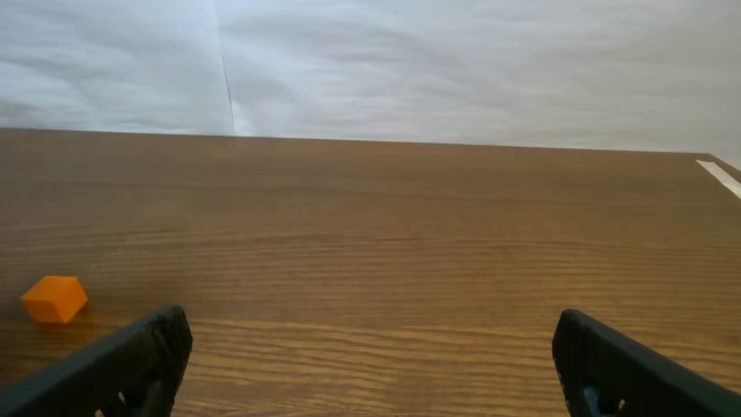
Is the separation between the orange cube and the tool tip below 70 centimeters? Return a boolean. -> true
